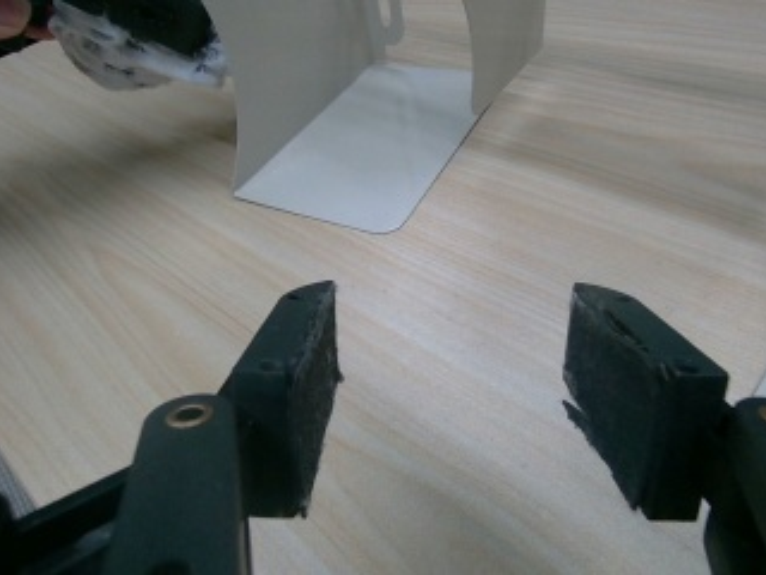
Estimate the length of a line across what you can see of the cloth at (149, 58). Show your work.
Actual span ~ 7.8 cm
Endpoints: (57, 39), (223, 75)
Span in the image = sqrt((223 - 57)**2 + (75 - 39)**2) = 170 px
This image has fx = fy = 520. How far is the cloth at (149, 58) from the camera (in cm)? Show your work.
Depth = focal length * actual span / span in the image = 520 * 7.8 / 170 = 23.9 cm
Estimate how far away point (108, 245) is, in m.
0.229
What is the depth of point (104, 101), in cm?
33.3
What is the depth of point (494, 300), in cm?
18.0
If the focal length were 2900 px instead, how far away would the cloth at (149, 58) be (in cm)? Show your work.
Depth = focal length * actual span / span in the image = 2900 * 7.8 / 170 = 133.1 cm
